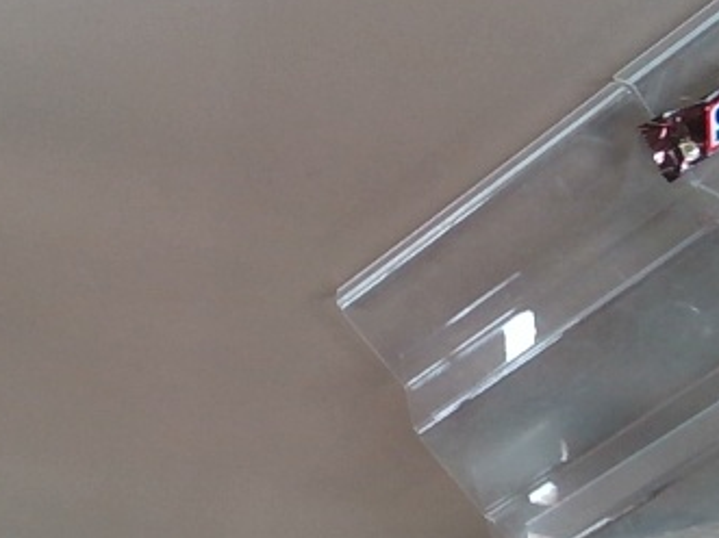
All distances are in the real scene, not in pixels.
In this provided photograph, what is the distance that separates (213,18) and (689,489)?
1.479 feet

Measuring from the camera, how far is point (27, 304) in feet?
1.930

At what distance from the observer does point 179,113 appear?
1.812 ft

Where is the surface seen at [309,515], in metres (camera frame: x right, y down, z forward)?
(-0.037, 0.184, 0.640)

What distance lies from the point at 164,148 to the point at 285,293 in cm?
12.7

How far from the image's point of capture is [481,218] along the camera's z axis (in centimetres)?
57.3

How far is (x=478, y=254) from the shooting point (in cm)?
58.1

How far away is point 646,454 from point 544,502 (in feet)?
0.255

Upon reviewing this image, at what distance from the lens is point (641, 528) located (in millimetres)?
606

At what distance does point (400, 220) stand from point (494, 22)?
13.7cm

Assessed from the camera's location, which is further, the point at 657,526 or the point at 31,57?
the point at 657,526

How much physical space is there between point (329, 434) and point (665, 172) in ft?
0.934

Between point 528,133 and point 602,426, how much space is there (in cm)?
21.6

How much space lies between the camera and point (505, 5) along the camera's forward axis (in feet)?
1.762

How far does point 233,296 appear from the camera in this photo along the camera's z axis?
0.588 m

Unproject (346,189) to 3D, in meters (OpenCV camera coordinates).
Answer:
(-0.009, -0.052, 0.568)

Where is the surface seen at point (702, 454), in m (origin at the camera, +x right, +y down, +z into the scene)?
(0.236, 0.129, 0.617)

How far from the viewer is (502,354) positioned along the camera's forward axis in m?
0.596

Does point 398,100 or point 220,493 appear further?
point 220,493

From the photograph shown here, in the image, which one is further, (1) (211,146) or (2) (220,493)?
(2) (220,493)

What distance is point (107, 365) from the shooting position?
1.975 feet
